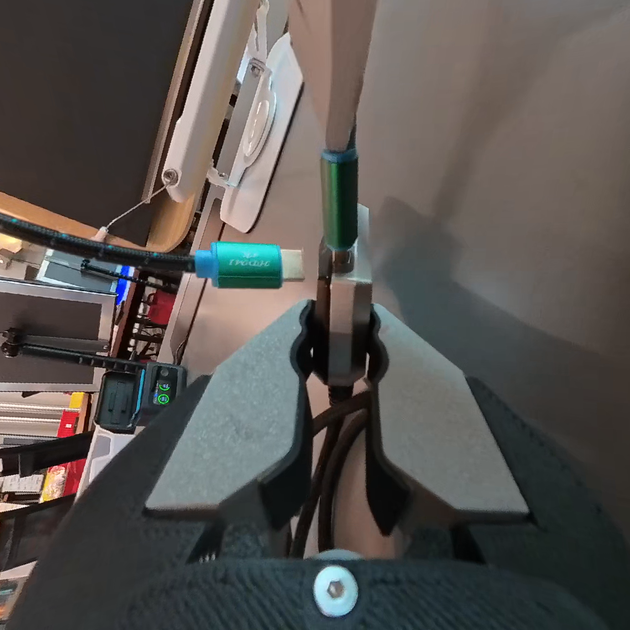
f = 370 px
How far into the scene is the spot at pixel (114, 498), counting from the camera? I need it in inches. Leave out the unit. 2.6
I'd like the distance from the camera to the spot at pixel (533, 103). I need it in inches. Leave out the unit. 5.7
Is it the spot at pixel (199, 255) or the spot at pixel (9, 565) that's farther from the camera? spot at pixel (9, 565)
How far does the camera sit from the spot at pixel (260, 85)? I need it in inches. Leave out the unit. 18.4
